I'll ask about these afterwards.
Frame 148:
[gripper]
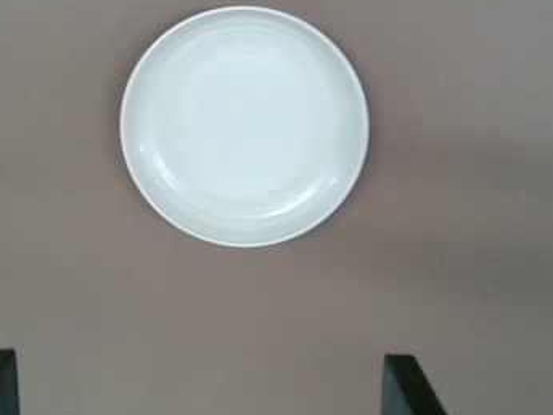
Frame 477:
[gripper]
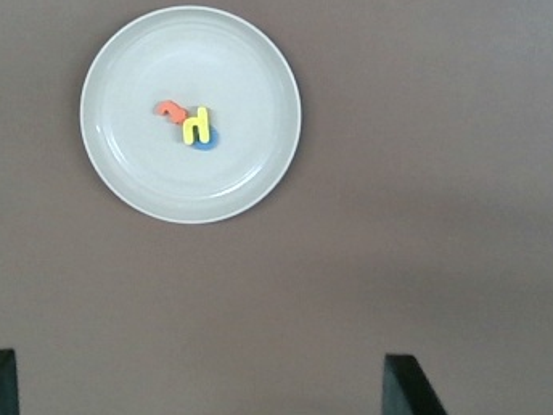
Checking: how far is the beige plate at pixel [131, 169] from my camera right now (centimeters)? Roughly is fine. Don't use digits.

fifty-eight centimetres

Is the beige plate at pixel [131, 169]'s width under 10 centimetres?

no

